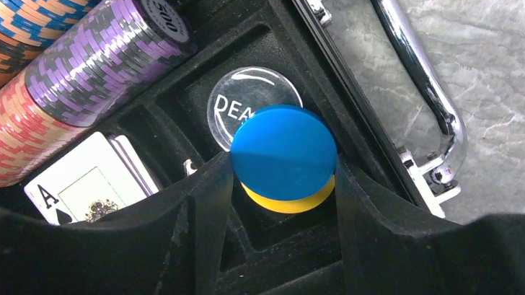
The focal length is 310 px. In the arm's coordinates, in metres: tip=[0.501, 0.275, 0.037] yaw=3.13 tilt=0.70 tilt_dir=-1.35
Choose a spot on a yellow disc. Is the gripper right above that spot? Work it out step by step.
Yellow disc: at (293, 206)
Where the gripper would land: (283, 159)
Error right in the picture ≈ 0.002 m
Error up in the picture ≈ -0.028 m
Picture right, in the arm's axes = (cos(yaw), sin(yaw)) = (cos(3.13), sin(3.13)) = (-1.000, 0.012)
Picture up, in the arm's axes = (-sin(yaw), cos(yaw)) = (-0.012, -1.000)
Move = error right · picture right + error up · picture up = 0.002 · (-1.000, 0.012) + (-0.028) · (-0.012, -1.000) = (-0.002, 0.028) m
New position = tip + move = (0.501, 0.275) + (-0.002, 0.028) = (0.499, 0.303) m
Distance to move = √((-0.002)² + 0.028²) = 0.028 m
Lined up (within 0.02 m)? 0.028 ≥ 0.02, so no
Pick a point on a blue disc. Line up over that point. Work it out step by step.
Blue disc: at (282, 147)
Where the gripper would land: (283, 159)
Error right in the picture ≈ 0.001 m
Error up in the picture ≈ 0.008 m
Picture right, in the arm's axes = (cos(yaw), sin(yaw)) = (cos(3.13), sin(3.13)) = (-1.000, 0.012)
Picture up, in the arm's axes = (-sin(yaw), cos(yaw)) = (-0.012, -1.000)
Move = error right · picture right + error up · picture up = 0.001 · (-1.000, 0.012) + 0.008 · (-0.012, -1.000) = (-0.001, -0.008) m
New position = tip + move = (0.501, 0.275) + (-0.001, -0.008) = (0.500, 0.267) m
Distance to move = √((-0.001)² + (-0.008)²) = 0.008 m
Lined up to begin with (within 0.02 m)? 0.008 < 0.02, so yes
